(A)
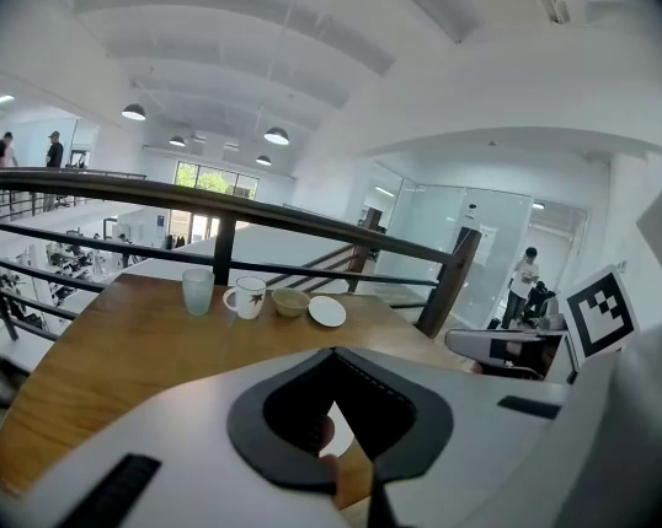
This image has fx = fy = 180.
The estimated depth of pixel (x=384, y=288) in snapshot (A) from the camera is 3.16 m.
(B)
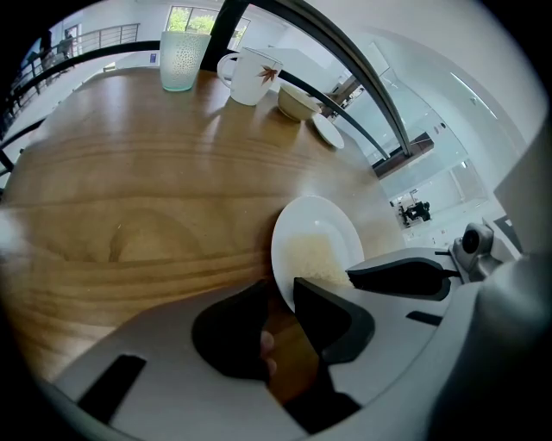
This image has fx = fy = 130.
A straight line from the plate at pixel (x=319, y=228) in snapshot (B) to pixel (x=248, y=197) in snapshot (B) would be 0.09 m long.
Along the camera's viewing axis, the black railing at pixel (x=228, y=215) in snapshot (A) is 0.54 m out.
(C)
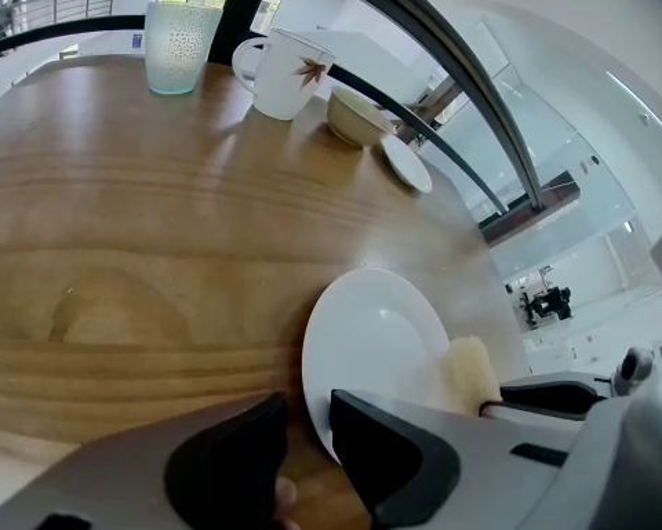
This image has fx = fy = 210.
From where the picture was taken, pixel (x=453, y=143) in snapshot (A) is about 1.49 m away.
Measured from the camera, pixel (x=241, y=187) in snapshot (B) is 0.13 m away.
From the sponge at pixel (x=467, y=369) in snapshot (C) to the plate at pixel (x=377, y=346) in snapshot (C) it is 0.08 m.
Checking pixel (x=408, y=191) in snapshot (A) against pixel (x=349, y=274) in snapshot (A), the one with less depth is pixel (x=349, y=274) in snapshot (A).
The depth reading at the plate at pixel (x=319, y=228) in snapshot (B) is 0.16 m.
